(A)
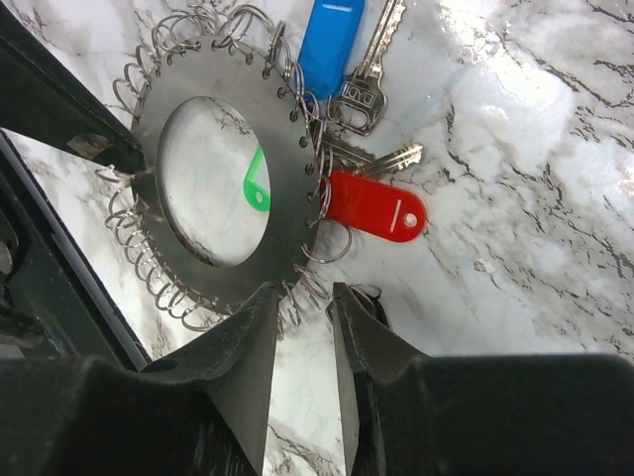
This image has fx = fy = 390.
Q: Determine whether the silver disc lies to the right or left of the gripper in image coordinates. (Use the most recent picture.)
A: left
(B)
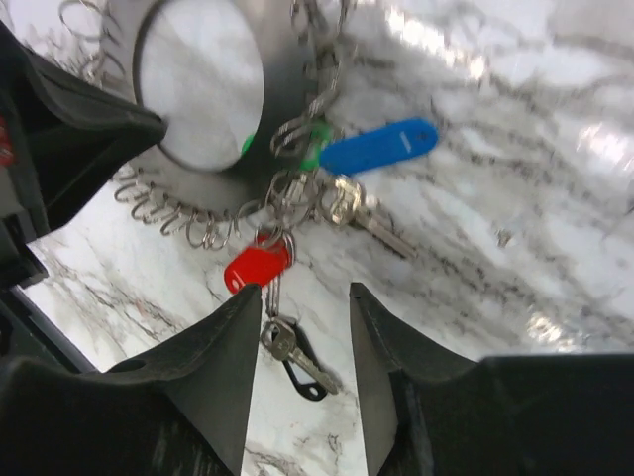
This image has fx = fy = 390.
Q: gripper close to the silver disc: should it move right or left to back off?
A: right
